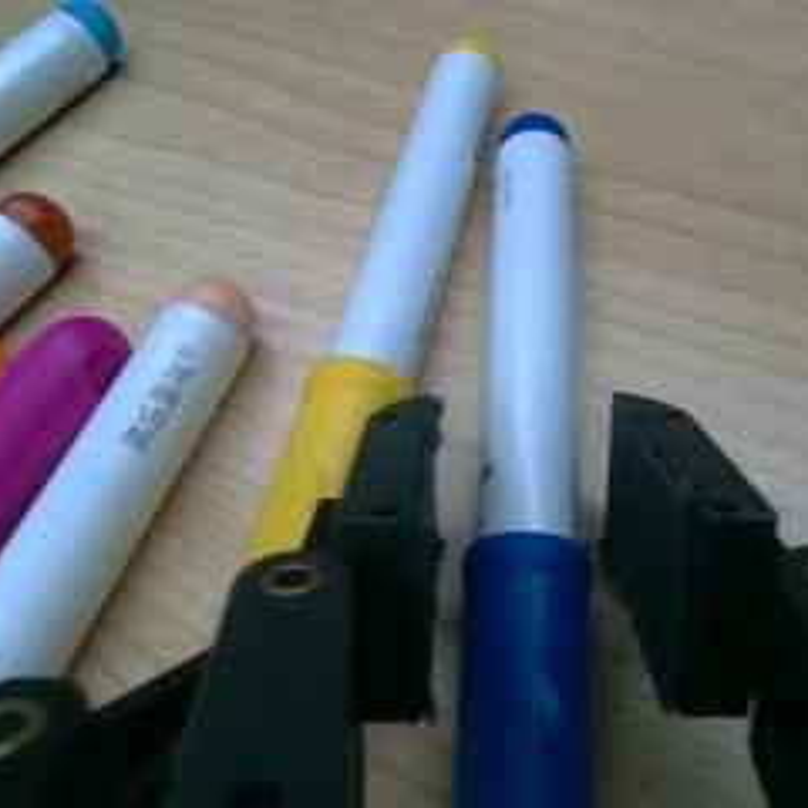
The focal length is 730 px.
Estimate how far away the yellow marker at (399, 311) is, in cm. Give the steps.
True span: about 1.2 cm
Endpoints: (353, 293), (428, 323)
Apparent span = sqrt((428 - 353)^2 + (323 - 293)^2) = 81 px
Distance from the camera = focal length * true span / apparent span = 730 * 1.2 / 81 = 10.8 cm
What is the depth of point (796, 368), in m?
0.127
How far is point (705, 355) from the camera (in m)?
0.129
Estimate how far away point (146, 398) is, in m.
0.110
